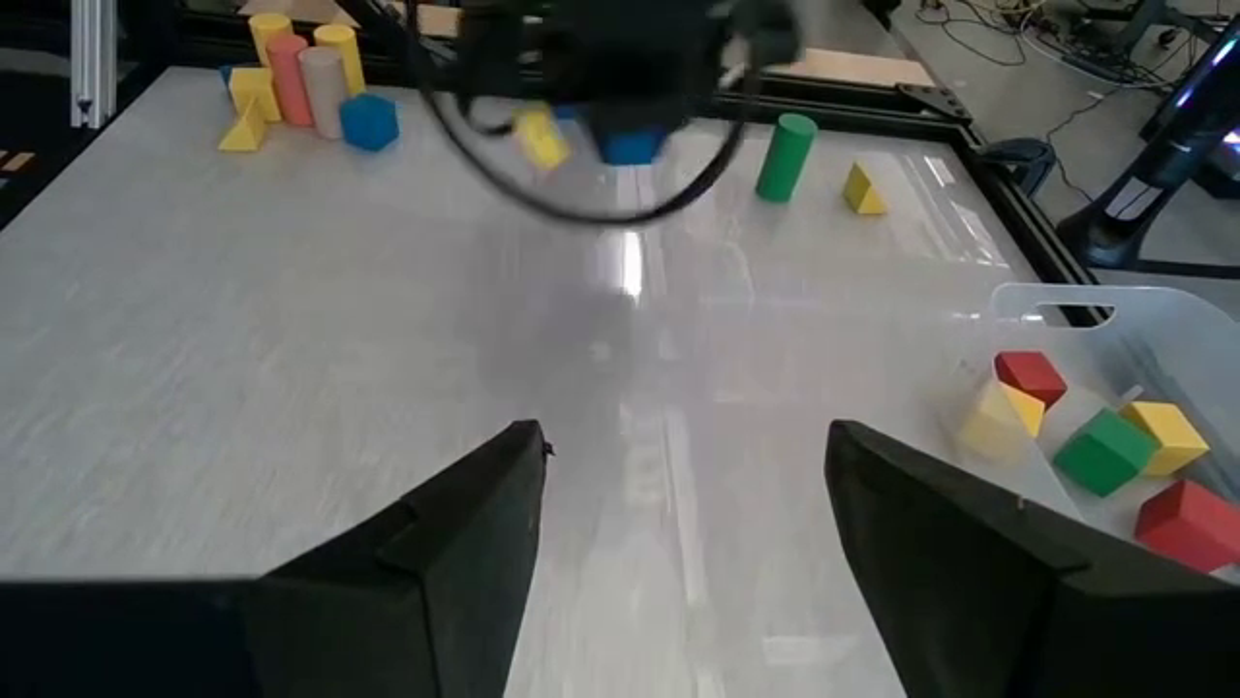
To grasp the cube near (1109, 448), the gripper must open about 42 mm.
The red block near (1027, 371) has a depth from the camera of 365 mm.
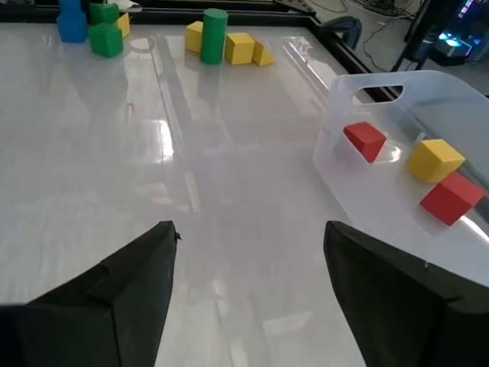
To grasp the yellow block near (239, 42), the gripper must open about 38 mm.
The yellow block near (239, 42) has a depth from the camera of 444 mm.
